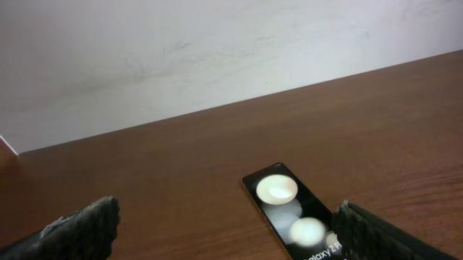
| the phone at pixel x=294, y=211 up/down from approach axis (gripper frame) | 0.15 meters down |
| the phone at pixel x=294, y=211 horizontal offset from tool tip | 0.08 meters right |
